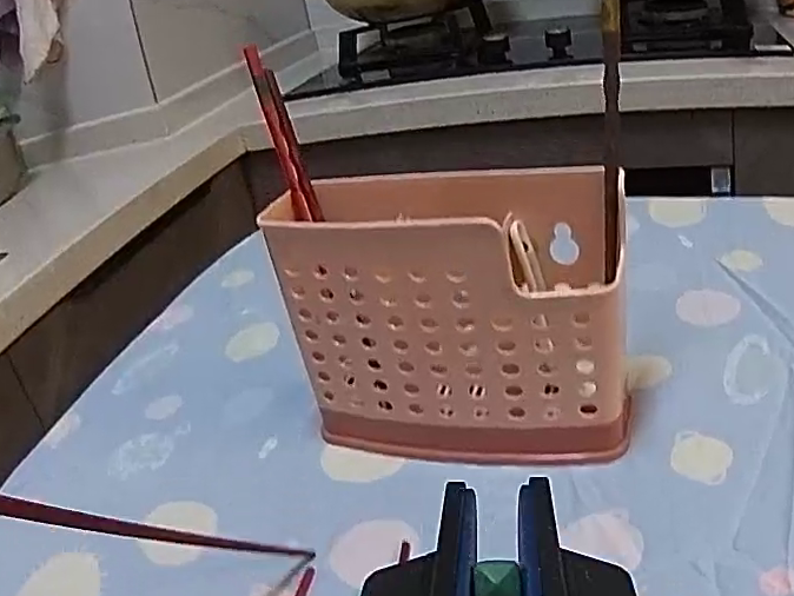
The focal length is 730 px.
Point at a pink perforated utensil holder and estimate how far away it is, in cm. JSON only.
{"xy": [427, 356], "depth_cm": 37.7}
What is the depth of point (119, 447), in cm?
45.2
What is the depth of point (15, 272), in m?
0.62
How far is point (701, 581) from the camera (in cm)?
31.2
